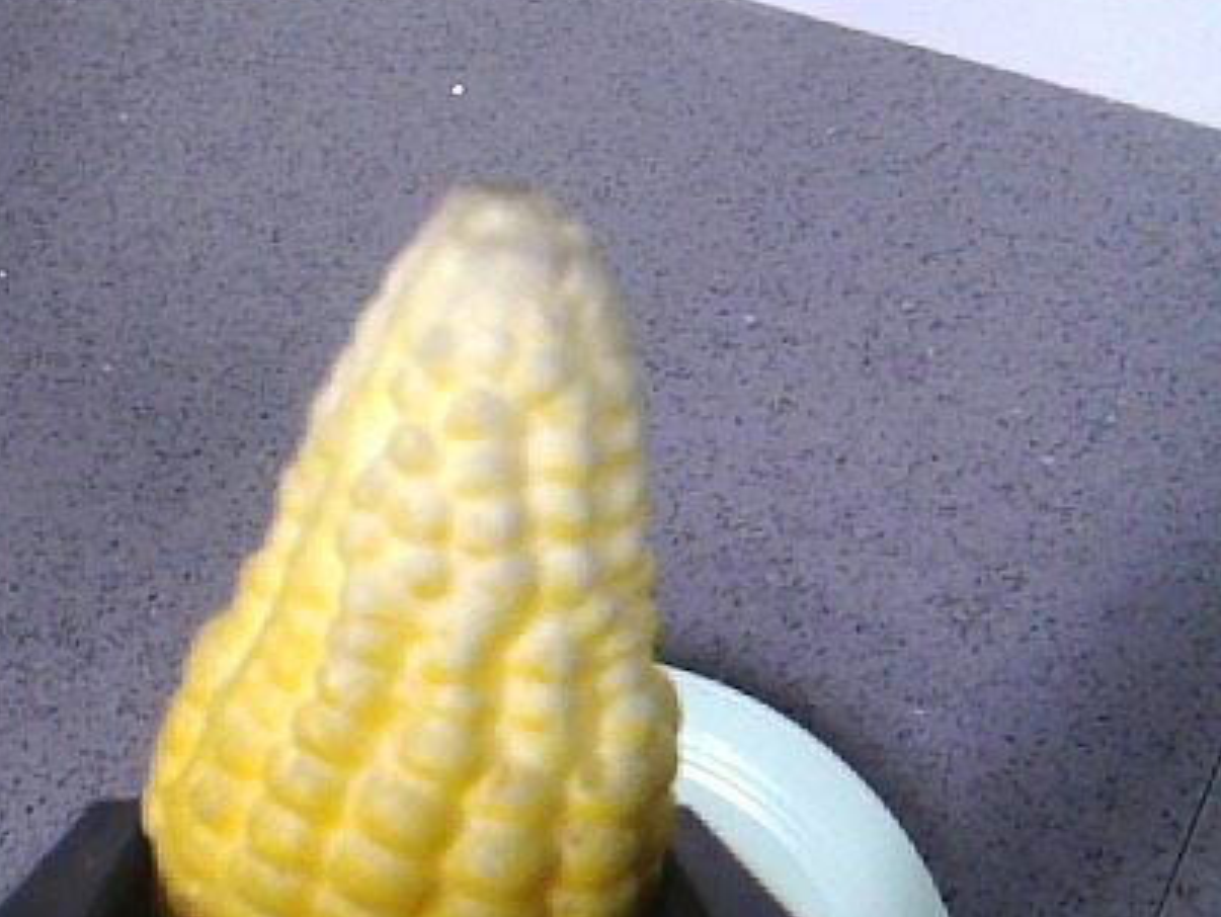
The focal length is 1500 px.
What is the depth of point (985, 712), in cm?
44.1
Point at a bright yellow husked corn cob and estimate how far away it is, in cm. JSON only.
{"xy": [408, 806], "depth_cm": 9.9}
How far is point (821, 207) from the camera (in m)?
0.54
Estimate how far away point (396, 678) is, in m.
0.10
